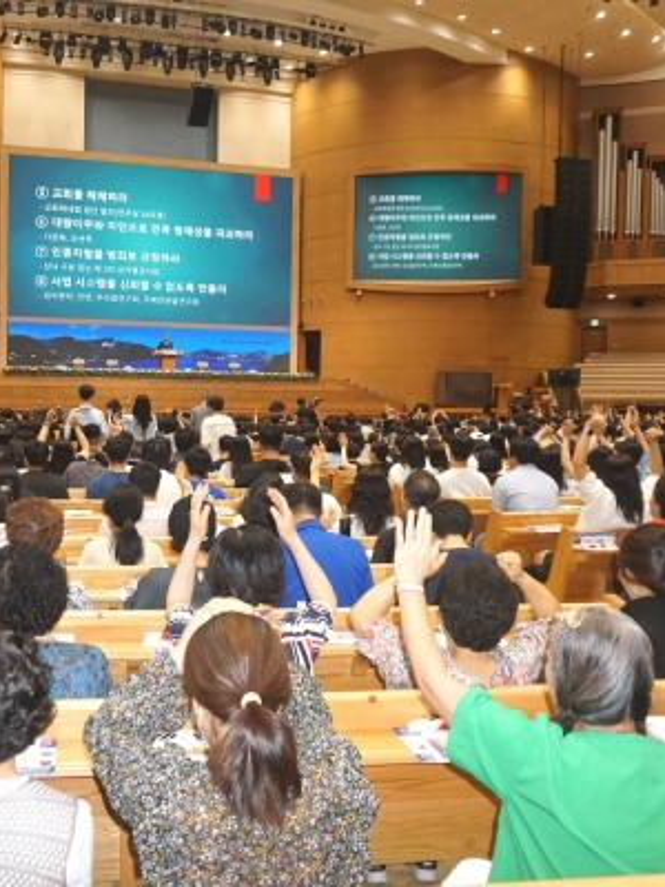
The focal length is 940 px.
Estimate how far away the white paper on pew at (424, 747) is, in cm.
231.1
